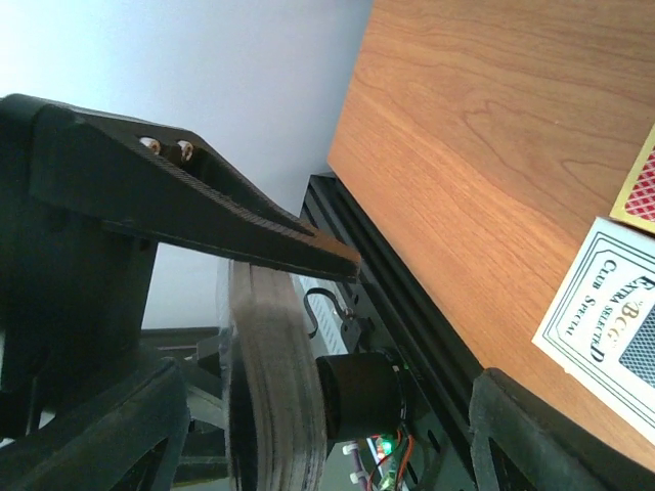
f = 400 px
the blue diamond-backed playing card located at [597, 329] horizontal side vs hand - Right.
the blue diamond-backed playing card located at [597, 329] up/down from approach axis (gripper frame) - 2.9cm down.
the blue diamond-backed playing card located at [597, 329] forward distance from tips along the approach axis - 6.1cm.
